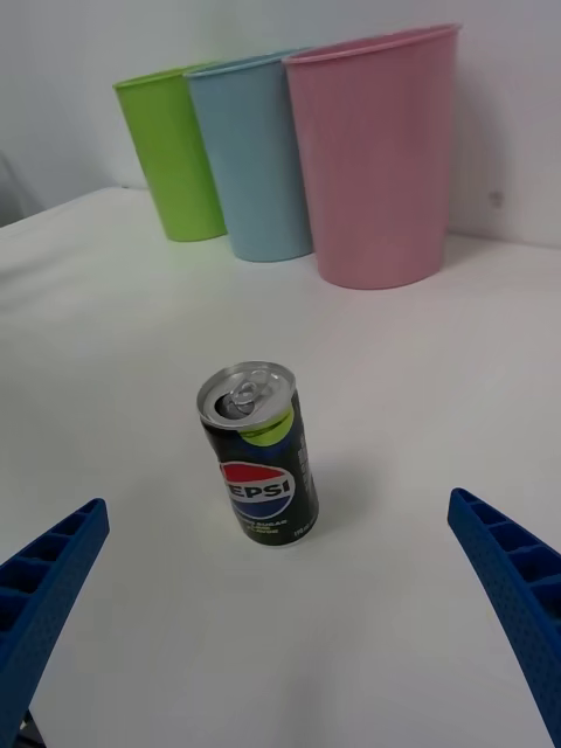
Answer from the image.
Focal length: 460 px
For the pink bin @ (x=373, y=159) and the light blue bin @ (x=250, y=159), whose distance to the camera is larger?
The light blue bin.

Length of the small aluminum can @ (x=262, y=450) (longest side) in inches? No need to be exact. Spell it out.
Four inches.

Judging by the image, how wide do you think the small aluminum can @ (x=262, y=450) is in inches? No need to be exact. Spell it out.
Two inches.

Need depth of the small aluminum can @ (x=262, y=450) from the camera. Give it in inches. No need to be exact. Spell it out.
Nine inches.

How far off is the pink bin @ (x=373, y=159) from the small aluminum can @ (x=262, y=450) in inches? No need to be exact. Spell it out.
Thirteen inches.

